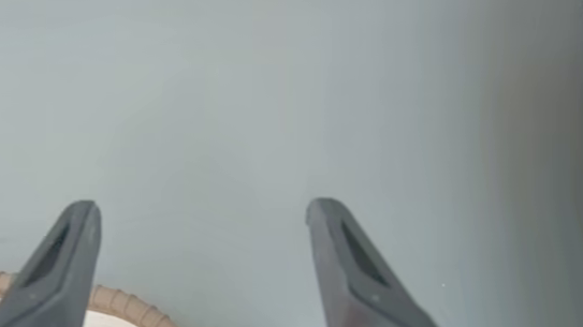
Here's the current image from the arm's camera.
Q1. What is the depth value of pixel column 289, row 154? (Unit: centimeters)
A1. Roughly 37.6 cm.

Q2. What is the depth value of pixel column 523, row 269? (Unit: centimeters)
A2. Roughly 34.4 cm.

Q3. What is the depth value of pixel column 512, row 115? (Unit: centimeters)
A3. Roughly 38.6 cm.

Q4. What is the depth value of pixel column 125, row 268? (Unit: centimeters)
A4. Roughly 34.4 cm.

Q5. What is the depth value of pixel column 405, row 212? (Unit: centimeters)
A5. Roughly 35.9 cm.

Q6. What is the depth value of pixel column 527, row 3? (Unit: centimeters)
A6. Roughly 42.3 cm.

